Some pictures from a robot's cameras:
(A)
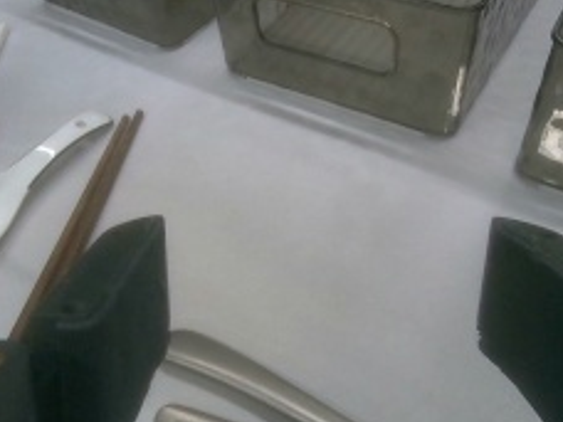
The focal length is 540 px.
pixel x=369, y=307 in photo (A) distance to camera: 23 cm
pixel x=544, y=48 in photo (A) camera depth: 33 cm
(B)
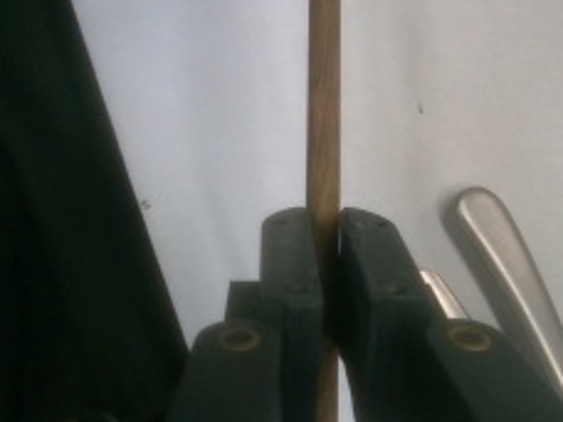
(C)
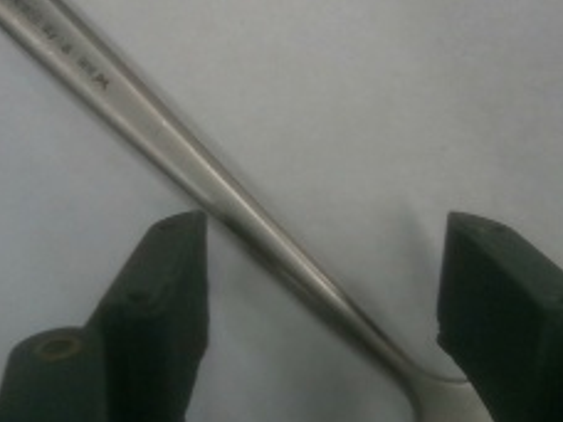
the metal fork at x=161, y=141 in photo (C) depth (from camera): 11 cm
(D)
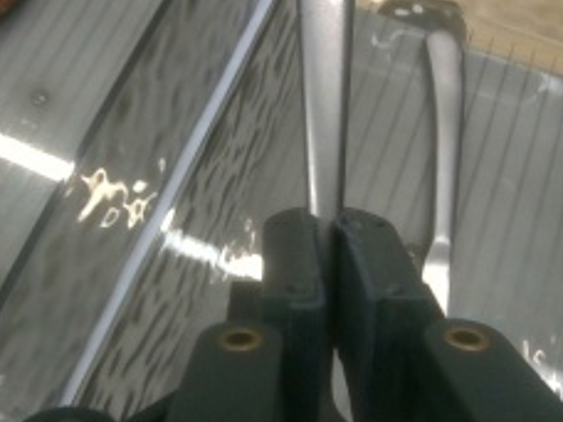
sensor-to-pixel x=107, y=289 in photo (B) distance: 16 cm
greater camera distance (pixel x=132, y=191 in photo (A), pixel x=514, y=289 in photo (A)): Pixel x=132, y=191 in photo (A)
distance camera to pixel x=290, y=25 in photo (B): 17 cm
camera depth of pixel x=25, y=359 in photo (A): 6 cm
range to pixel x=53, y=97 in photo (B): 17 cm
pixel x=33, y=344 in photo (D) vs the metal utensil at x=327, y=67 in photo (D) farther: Pixel x=33, y=344 in photo (D)
